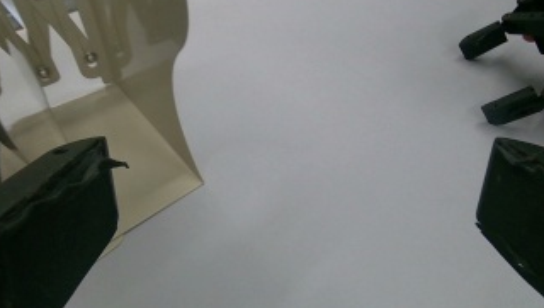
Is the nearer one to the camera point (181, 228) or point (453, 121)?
point (181, 228)

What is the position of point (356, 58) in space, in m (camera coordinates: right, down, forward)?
(0.084, -0.095, 0.369)

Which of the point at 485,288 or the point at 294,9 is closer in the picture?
the point at 485,288

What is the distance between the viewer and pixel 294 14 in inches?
16.33

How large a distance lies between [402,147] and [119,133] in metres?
0.224

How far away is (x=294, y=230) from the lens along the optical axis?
0.800 feet

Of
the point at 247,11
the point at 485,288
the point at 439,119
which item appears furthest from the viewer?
the point at 247,11

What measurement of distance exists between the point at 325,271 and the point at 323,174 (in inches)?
2.93

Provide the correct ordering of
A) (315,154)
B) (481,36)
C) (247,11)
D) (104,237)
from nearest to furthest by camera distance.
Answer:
(104,237) → (315,154) → (481,36) → (247,11)

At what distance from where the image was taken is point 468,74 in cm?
36.6

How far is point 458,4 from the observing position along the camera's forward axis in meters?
0.454

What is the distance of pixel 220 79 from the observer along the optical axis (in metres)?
0.337

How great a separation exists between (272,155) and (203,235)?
82 mm

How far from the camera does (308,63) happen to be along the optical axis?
0.359 meters

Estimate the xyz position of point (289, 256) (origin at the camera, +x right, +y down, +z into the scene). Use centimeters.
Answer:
(1.1, 6.4, 23.3)

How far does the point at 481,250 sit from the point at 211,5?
1.170 ft

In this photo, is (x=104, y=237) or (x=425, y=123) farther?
(x=425, y=123)

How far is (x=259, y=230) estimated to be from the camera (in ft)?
0.795

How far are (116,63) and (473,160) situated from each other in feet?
0.966

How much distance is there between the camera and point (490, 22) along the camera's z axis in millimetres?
429

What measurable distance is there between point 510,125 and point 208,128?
0.262 m

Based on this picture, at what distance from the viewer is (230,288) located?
0.714 feet

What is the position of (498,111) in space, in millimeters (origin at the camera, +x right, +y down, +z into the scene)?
(188, -35, 302)
